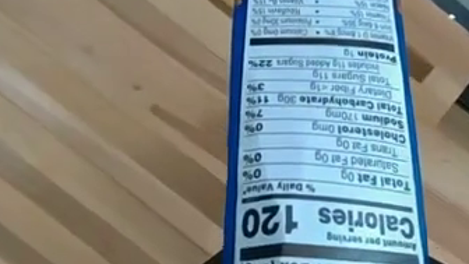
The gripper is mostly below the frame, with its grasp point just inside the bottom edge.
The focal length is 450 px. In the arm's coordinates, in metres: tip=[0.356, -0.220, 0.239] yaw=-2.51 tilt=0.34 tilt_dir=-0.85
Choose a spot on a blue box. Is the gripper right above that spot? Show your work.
Blue box: at (320, 200)
Going straight down, the gripper lands at: (320, 262)
Error right in the picture ≈ -0.003 m
Error up in the picture ≈ 0.017 m
Picture right, in the arm's axes = (cos(yaw), sin(yaw)) = (cos(-2.51), sin(-2.51)) = (-0.807, -0.590)
Picture up, in the arm's axes = (-sin(yaw), cos(yaw)) = (0.590, -0.807)
Move = error right · picture right + error up · picture up = -0.003 · (-0.807, -0.590) + 0.017 · (0.590, -0.807) = (0.012, -0.012) m
Target = tip + move = (0.356, -0.220) + (0.012, -0.012) = (0.368, -0.232) m
Length of the move = √(0.012² + (-0.012)²) = 0.017 m
Lined up (within 0.02 m)? 0.017 < 0.02, so yes
